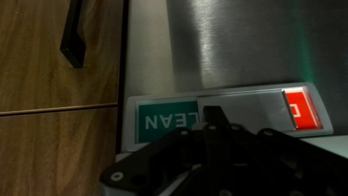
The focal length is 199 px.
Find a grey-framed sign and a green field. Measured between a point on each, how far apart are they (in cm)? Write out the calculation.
Grey-framed sign: at (231, 103), depth ≈ 18.5 cm
Green field: at (163, 127), depth ≈ 17.8 cm
Gap across the image ≈ 6.6 cm
Depth gap = 18.5 − 17.8 = 0.7 cm
Straight-line distance = √(gap across the image² + depth gap²) = √(6.6² + 0.7²) = 6.6 cm
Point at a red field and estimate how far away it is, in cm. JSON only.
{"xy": [307, 109], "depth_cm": 17.9}
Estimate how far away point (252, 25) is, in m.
0.23
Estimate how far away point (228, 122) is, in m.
0.14
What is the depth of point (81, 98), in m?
0.22
